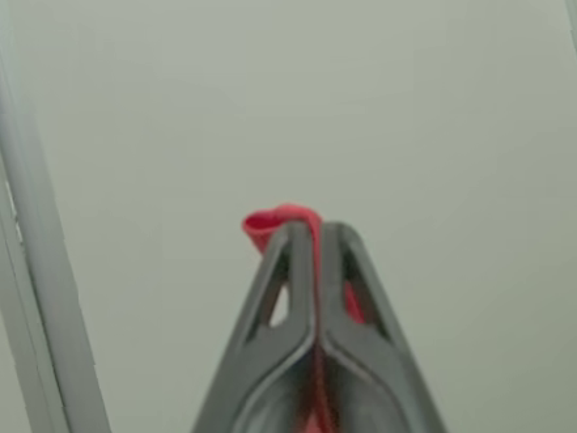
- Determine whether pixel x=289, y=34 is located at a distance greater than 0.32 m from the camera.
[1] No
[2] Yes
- 2
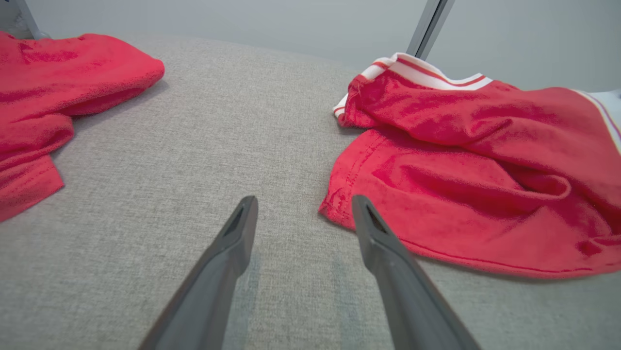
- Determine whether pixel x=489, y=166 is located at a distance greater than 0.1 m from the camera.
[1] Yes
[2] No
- 1
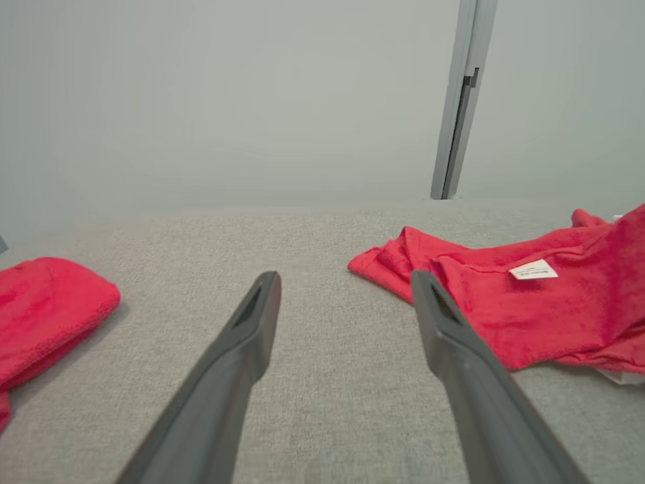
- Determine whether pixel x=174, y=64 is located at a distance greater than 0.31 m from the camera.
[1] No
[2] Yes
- 2
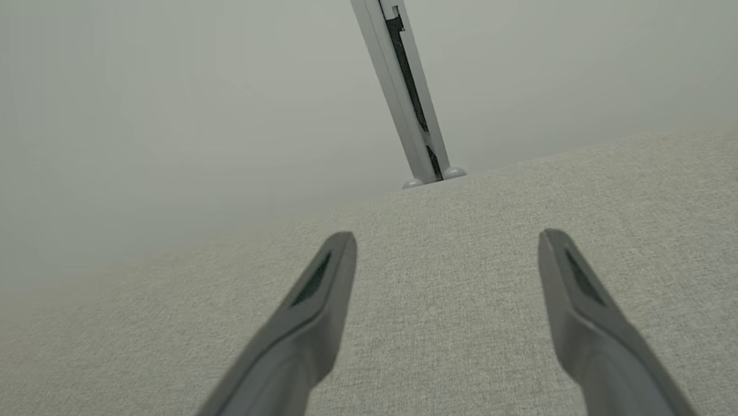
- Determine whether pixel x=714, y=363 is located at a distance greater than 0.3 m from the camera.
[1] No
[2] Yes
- 1
